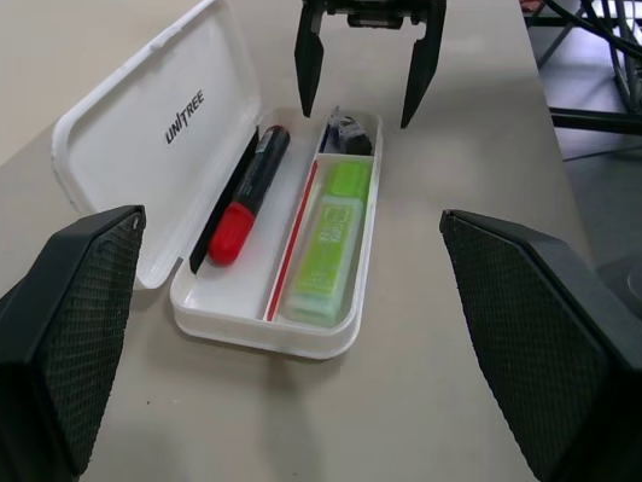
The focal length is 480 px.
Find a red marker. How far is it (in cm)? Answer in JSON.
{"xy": [250, 195], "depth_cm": 28.0}
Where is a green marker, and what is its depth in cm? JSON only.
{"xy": [327, 242], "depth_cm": 25.3}
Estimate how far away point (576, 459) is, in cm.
6.2
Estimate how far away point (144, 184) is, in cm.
23.3
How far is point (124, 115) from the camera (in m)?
0.22
